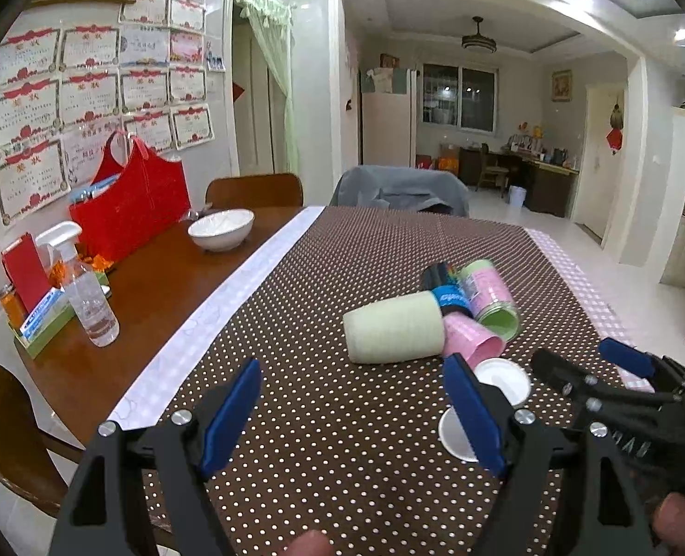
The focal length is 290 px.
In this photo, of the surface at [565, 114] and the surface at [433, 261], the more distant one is the surface at [565, 114].
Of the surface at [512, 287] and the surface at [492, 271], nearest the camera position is the surface at [492, 271].
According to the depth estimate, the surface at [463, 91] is three thousand five hundred fifty millimetres from the camera.
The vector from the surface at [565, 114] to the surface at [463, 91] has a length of one thousand seven hundred twenty-four millimetres.
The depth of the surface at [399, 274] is five hundred nineteen millimetres.
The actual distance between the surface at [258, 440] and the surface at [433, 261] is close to four hundred fifty-seven millimetres.
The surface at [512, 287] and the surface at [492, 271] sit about one hundred eighty-nine millimetres from each other.
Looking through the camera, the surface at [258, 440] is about two hundred forty-six millimetres away.
